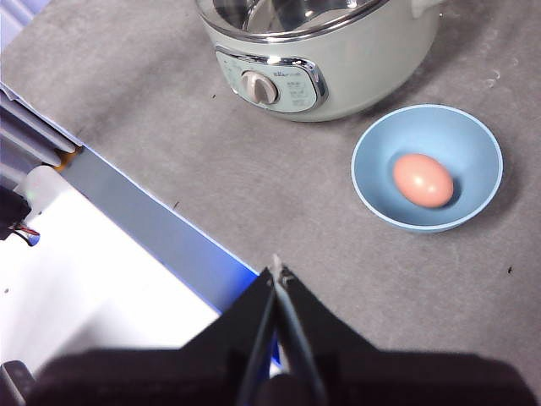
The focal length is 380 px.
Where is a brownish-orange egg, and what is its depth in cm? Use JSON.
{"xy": [423, 179], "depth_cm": 34.0}
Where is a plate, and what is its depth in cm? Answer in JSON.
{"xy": [473, 139], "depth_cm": 33.6}
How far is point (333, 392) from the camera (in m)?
0.063
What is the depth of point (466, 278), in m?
0.330
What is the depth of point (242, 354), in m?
0.071
